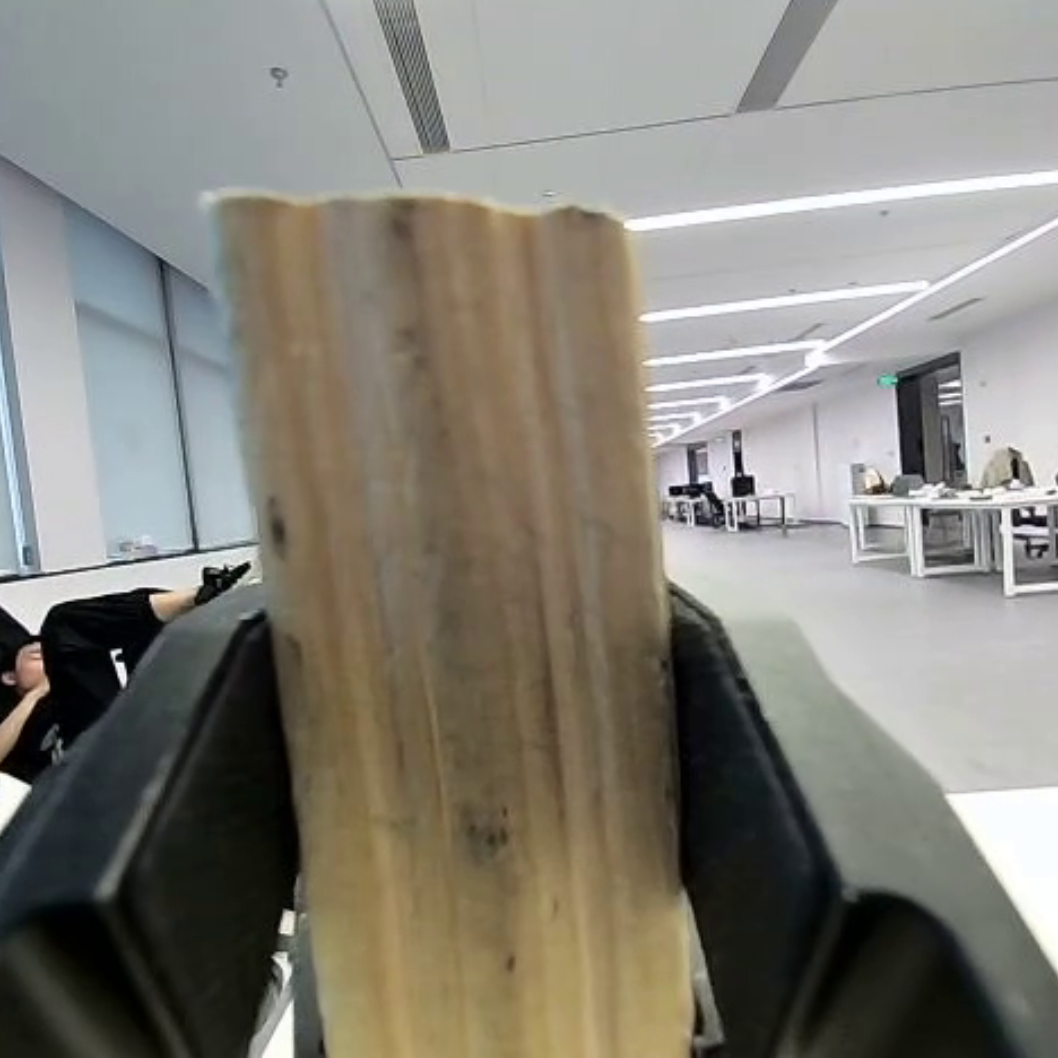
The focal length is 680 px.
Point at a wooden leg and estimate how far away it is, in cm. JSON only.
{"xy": [439, 351], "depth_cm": 7.0}
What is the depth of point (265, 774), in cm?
7.2
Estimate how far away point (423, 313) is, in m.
0.069
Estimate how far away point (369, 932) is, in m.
0.076
